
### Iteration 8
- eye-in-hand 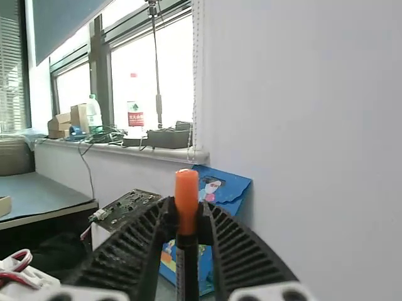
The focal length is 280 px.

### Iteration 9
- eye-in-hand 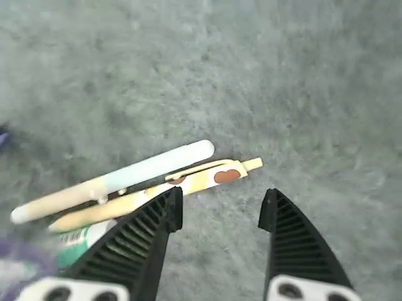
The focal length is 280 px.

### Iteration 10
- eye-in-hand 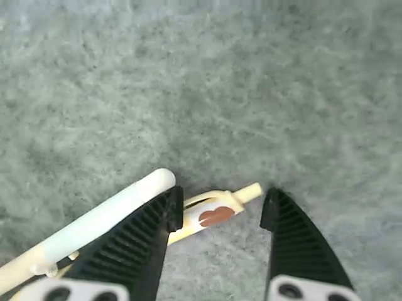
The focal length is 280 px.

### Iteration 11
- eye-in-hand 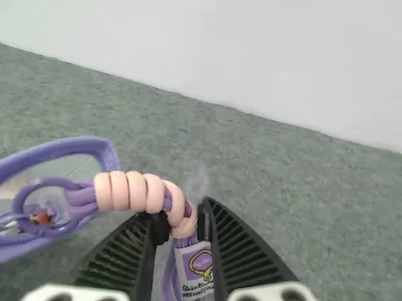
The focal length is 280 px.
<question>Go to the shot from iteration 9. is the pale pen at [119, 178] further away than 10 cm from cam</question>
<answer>yep</answer>
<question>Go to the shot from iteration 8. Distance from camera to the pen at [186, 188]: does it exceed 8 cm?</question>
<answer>yep</answer>
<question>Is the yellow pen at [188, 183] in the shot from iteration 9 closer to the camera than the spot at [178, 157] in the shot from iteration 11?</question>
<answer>yep</answer>
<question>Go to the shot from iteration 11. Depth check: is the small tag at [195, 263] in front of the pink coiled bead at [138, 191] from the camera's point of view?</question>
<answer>nope</answer>
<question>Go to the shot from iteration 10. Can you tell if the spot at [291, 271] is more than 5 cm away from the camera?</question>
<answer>yep</answer>
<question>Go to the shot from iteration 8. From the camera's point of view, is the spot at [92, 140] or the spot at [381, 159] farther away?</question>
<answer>the spot at [92, 140]</answer>
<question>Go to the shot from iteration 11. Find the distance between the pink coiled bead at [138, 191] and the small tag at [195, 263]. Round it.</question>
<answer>5 cm</answer>
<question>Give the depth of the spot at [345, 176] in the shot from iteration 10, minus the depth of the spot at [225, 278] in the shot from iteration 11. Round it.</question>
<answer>3 cm</answer>
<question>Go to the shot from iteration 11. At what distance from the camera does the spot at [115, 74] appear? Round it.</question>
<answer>49 cm</answer>
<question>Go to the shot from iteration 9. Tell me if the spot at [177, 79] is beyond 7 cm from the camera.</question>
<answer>yep</answer>
